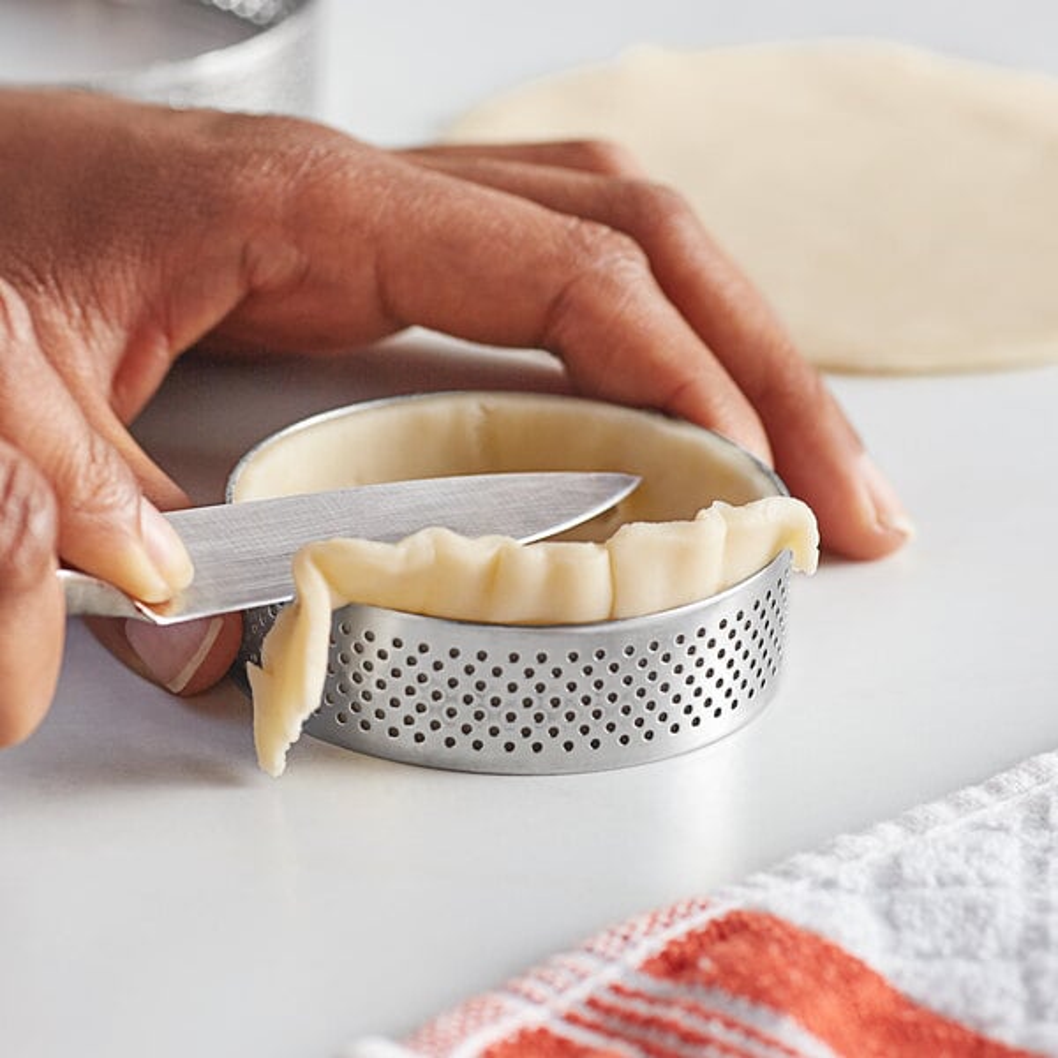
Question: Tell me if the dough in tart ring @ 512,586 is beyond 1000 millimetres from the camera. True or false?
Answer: false

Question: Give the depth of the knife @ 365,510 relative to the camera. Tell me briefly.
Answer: The knife @ 365,510 lies at roughly 426 millimetres from the camera.

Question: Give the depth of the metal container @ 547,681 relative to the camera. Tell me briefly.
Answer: From where the picture was taken, the metal container @ 547,681 is about 410 millimetres away.

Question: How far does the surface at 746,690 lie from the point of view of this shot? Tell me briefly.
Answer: The surface at 746,690 has a depth from the camera of 434 millimetres.

